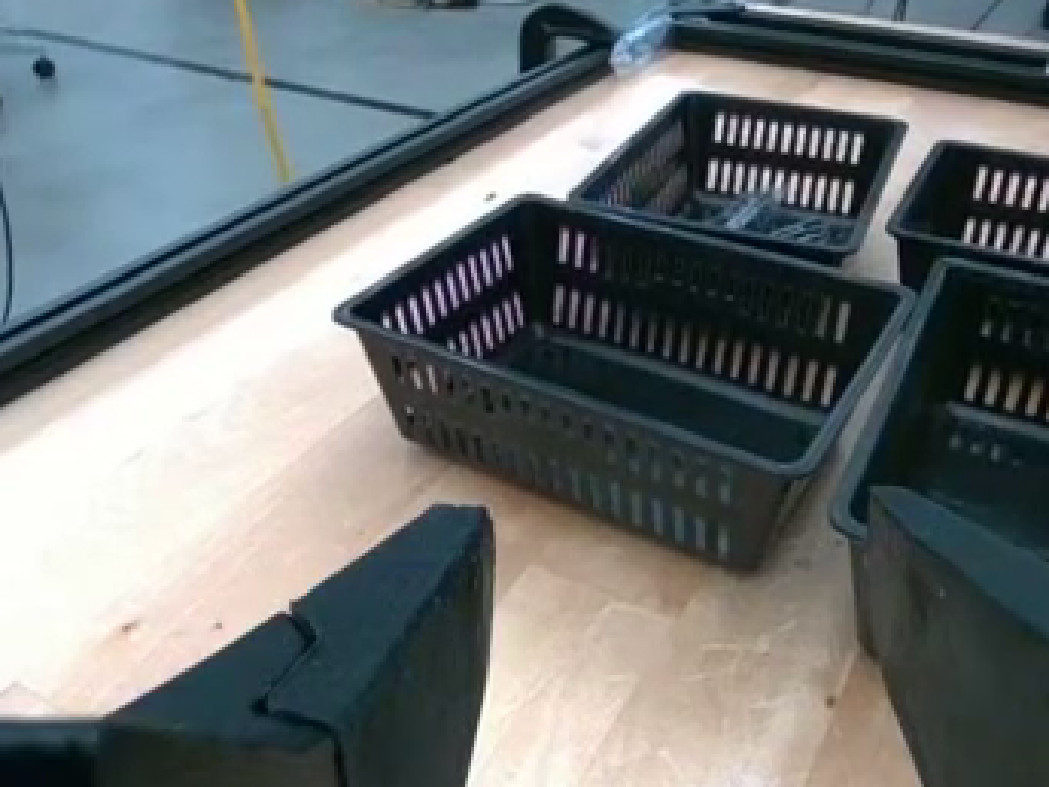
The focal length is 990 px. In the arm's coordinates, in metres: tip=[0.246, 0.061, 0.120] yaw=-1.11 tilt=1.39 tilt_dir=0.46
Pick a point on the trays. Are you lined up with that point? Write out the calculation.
Trays: at (637, 357)
Spot straight below the gripper: below the image
Gap right in the image ≈ 0.012 m
Gap up in the image ≈ 0.243 m
Image right, in the arm's axes = (cos(yaw), sin(yaw)) = (cos(-1.11), sin(-1.11)) = (0.445, -0.896)
Image up, in the arm's axes = (-sin(yaw), cos(yaw)) = (0.896, 0.445)
Move = gap right × image right + gap up × image up = 0.012 × (0.445, -0.896) + 0.243 × (0.896, 0.445) = (0.223, 0.097) m
New position = tip + move = (0.246, 0.061) + (0.223, 0.097) = (0.469, 0.158) m
Length of the move = √(0.223² + 0.097²) = 0.243 m
Lined up (within 0.02 m)? 0.243 ≥ 0.02, so no
